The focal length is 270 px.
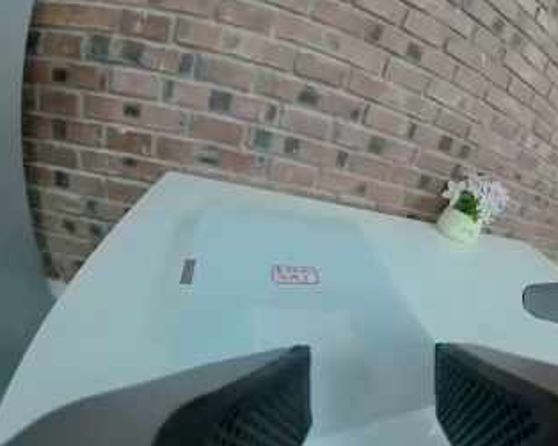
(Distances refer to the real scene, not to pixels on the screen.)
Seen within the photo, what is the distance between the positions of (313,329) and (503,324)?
37.4cm

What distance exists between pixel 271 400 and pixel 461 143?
0.75m

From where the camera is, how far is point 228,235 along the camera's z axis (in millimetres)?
325

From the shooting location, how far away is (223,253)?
296 mm

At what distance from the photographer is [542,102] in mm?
511

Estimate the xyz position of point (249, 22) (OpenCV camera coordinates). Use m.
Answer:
(-0.079, -0.381, 0.464)

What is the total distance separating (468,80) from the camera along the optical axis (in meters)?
0.50

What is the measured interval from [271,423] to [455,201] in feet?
2.24

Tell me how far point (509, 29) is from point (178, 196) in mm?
877

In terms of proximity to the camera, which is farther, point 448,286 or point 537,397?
point 448,286

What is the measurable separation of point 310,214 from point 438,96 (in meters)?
0.42

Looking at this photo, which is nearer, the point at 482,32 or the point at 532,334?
the point at 532,334

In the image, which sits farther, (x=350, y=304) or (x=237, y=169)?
(x=237, y=169)

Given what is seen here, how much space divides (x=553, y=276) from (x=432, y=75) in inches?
28.13

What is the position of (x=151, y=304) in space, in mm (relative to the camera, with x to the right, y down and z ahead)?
(-143, 88, 299)

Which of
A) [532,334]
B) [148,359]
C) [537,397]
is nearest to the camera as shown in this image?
[537,397]

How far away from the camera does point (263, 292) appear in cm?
26.3

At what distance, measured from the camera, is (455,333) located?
0.32 meters

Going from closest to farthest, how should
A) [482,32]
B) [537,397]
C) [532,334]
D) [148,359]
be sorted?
1. [537,397]
2. [148,359]
3. [532,334]
4. [482,32]

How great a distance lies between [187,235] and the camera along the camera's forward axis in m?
0.42

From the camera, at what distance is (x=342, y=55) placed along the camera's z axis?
0.49m

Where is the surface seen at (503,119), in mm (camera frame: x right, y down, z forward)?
(610, -304, 547)

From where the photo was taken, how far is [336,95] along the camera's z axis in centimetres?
53.3
